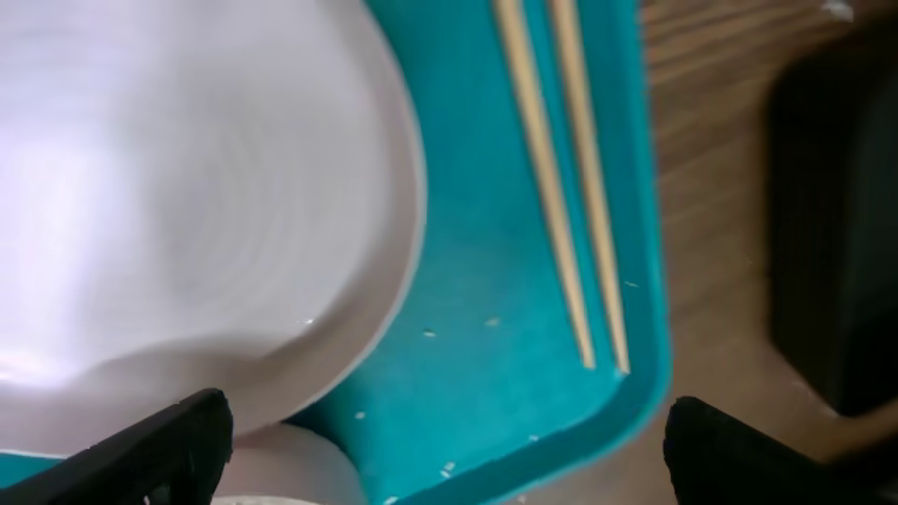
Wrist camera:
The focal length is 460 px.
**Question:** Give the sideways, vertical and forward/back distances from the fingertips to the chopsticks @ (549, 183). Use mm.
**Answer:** right: 38 / up: 20 / forward: 96

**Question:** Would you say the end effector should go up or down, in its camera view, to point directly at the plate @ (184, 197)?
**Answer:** up

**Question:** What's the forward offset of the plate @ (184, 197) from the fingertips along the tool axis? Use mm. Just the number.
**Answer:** 68

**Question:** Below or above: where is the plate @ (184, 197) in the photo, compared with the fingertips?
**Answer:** above

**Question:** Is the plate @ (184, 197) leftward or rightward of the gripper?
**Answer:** left

